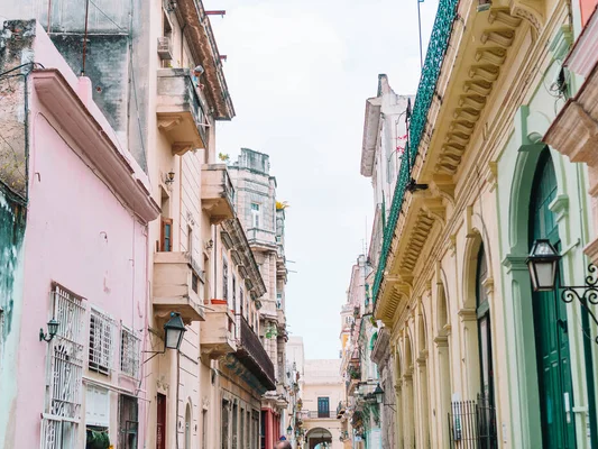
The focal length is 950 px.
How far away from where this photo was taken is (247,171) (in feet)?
135

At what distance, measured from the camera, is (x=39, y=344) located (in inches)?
360

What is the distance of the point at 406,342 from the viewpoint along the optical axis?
23.0 meters

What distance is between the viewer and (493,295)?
35.2 feet

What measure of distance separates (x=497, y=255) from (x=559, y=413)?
2026 millimetres

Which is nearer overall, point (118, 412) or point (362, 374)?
point (118, 412)

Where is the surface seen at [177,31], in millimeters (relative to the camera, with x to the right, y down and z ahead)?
(-2263, -3593, 17723)

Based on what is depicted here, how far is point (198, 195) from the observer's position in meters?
19.5

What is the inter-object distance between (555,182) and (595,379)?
7.67 feet

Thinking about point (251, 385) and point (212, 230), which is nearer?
point (212, 230)

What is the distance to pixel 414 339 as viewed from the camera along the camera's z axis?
20532 millimetres

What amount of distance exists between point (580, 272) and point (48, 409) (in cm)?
532

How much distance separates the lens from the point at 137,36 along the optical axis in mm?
15102

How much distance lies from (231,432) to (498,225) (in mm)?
17138

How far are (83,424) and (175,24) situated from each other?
9.12 metres

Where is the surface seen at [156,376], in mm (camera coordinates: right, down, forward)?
(-2222, 2370, 14794)

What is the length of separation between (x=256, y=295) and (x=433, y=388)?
1716cm

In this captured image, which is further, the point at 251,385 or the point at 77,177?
the point at 251,385

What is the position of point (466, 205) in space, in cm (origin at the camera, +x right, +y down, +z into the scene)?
(214, -24, 1220)

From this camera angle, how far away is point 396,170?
89.8ft

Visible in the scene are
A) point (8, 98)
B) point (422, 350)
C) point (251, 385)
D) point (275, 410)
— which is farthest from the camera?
point (275, 410)

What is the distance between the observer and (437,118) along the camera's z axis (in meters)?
11.0

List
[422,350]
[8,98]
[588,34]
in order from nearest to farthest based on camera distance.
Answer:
[588,34] < [8,98] < [422,350]
